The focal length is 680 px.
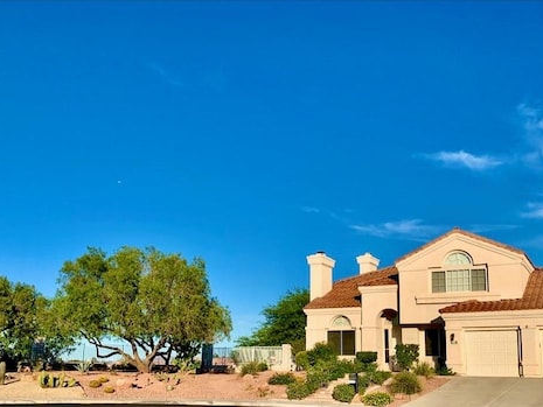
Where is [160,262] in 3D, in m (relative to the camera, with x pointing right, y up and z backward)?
(-6.40, -3.44, -39.66)

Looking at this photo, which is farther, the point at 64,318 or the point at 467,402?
the point at 64,318

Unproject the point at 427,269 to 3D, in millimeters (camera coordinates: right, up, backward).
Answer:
(8242, -3509, -35669)

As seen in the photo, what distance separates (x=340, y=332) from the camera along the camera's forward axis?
39.9m

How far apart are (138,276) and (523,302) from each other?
69.3ft

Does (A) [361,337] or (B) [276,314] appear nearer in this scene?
(A) [361,337]

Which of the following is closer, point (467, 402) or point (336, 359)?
point (467, 402)

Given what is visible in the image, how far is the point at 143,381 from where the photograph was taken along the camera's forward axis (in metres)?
33.6

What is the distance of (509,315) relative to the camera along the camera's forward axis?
103ft

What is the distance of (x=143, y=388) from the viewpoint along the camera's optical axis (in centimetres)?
3222

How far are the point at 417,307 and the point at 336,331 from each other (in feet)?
20.5

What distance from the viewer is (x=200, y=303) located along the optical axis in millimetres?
39355

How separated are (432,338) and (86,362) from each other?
2048 centimetres

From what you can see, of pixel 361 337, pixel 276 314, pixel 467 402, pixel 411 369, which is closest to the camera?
pixel 467 402

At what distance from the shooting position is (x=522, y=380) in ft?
94.8

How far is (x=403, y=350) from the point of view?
110 feet

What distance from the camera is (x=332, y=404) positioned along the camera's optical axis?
88.7 ft

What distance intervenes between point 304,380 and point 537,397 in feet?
33.0

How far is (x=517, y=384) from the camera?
27.9 m

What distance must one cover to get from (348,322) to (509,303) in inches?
410

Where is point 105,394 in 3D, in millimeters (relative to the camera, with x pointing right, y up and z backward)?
(-7535, -8717, -31331)

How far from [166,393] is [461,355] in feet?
45.5

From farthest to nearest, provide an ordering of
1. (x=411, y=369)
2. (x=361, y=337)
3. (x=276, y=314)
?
(x=276, y=314)
(x=361, y=337)
(x=411, y=369)
